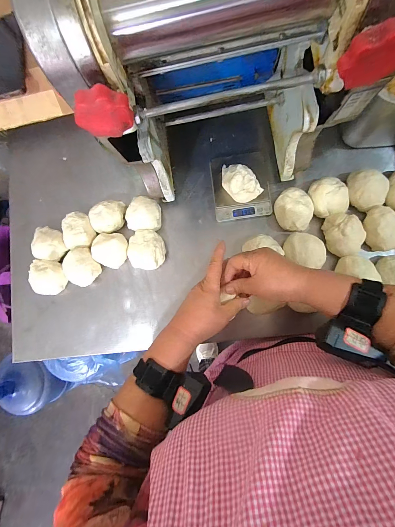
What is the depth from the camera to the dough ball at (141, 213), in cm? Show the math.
Opposite edges: (125, 214), (161, 214)
Real span parallel to the image plane ≈ 7.1 cm
Span in pixels = 161 − 125 = 36 px
Focal length ≈ 260 px
Depth = focal length × real span / span in pixels = 260 × 7.1 / 36 = 51.3 cm
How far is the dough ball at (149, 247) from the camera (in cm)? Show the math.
Opposite edges: (147, 229), (147, 270)
Real span parallel to the image plane ≈ 7.9 cm
Span in pixels = 270 − 229 = 41 px
Depth = focal length × real span / span in pixels = 260 × 7.9 / 41 = 50.1 cm
